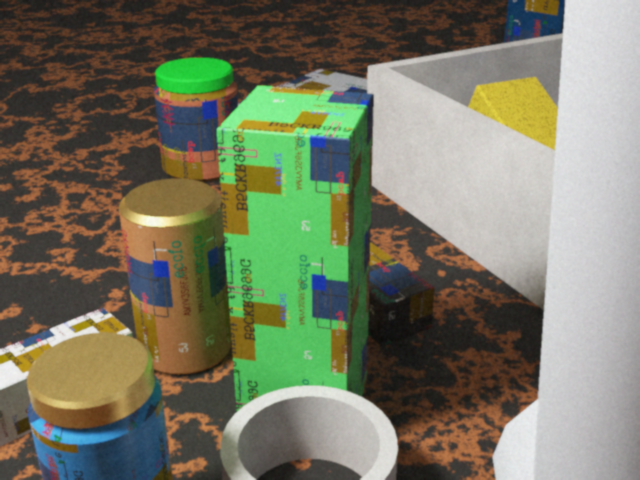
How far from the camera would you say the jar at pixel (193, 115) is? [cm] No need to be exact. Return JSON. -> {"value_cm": 80}
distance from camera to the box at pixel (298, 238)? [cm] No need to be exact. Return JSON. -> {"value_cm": 44}
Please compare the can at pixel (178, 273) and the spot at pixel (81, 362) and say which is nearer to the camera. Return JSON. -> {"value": "spot at pixel (81, 362)"}
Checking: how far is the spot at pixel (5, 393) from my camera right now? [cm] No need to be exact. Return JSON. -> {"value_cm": 50}
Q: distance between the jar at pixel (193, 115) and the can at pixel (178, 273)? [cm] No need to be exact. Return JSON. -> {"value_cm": 32}
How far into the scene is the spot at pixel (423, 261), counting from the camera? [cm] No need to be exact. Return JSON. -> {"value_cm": 70}
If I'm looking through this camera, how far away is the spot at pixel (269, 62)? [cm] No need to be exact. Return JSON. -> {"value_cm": 121}
